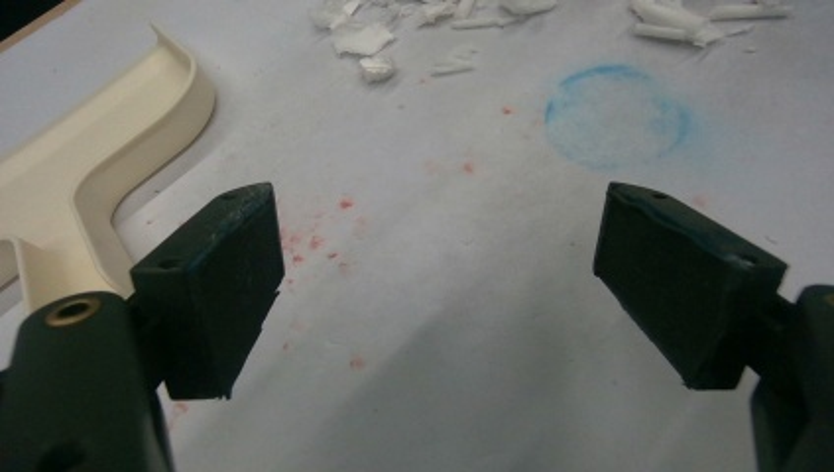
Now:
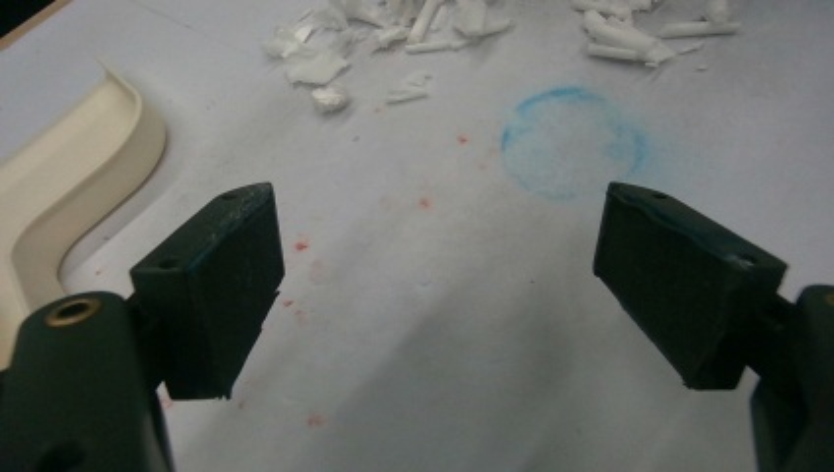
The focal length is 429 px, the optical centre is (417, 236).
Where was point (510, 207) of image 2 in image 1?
[552, 175]
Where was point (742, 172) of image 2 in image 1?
[787, 149]
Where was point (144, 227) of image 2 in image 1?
[193, 182]
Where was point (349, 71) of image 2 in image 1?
[395, 44]
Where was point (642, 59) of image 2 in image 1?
[690, 40]
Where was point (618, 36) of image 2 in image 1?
[667, 15]
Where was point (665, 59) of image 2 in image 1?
[714, 40]
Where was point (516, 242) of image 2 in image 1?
[557, 207]
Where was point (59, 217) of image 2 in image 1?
[117, 167]
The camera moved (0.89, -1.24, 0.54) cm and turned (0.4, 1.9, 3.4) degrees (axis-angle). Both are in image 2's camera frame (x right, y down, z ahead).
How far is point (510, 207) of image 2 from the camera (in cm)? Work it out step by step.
Same point in image 1: (552, 175)
Lens distortion: small
Without the rotation = (552, 175) rotated by (-0.4, -1.9, -3.4) degrees = (533, 171)
Shift in y = 171 - 207 = -36 px
Pixels from centre = 171 - 236 = -65 px
Depth = (focal length × move down - pixels from centre × move ahead) / shift = (429 × (-1.24) - (-65) × 0.54) / (-36) = (-531.96 - (-35.1)) / (-36) = -496.86 / (-36) = 13.8 cm
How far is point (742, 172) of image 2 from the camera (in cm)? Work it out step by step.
Same point in image 1: (787, 149)
Lens distortion: small
Without the rotation = (787, 149) rotated by (-0.4, -1.9, -3.4) degrees = (757, 134)
Shift in y = 134 - 172 = -38 px
Pixels from centre = 134 - 236 = -102 px
Depth = (focal length × move down - pixels from centre × move ahead) / shift = (429 × (-1.24) - (-102) × 0.54) / (-38) = (-531.96 - (-55.08)) / (-38) = -476.88 / (-38) = 12.5 cm
